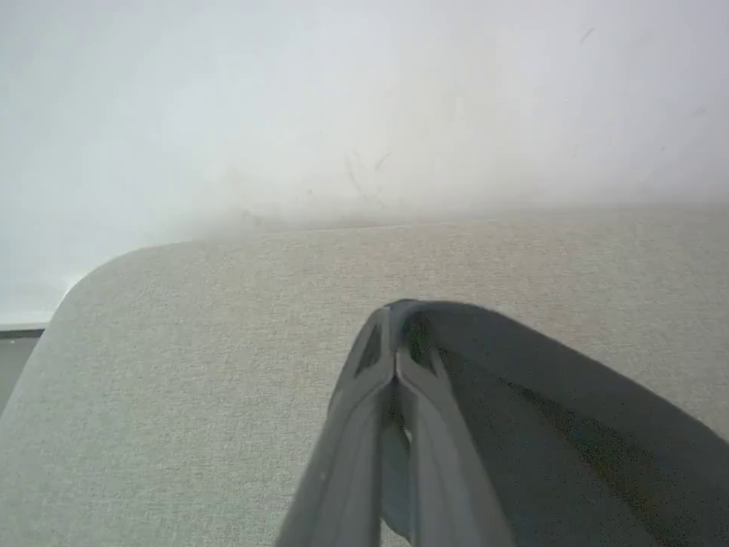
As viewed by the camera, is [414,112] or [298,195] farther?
[298,195]

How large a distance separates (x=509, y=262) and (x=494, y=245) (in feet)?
0.083

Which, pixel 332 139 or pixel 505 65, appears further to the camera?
pixel 332 139

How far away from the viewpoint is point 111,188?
1.671 feet

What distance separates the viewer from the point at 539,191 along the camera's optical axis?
441 millimetres

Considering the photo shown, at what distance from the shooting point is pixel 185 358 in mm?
314

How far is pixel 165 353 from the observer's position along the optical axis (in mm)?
320

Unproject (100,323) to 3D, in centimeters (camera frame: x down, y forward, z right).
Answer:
(4.4, 35.8, -23.4)

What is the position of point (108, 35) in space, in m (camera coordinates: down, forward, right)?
(-0.215, 0.347, -0.230)

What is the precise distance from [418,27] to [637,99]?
0.228m

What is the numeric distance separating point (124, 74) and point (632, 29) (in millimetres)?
472

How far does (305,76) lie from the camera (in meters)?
0.360

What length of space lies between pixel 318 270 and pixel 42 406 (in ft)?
0.783

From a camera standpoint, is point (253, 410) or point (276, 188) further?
point (276, 188)

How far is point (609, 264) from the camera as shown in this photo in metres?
0.318

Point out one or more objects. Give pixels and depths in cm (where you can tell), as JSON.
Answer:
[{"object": "garment", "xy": [608, 440]}, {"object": "table", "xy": [153, 381], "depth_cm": 30.6}]

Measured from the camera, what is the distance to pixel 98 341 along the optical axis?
345 mm

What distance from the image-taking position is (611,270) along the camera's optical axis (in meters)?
0.312
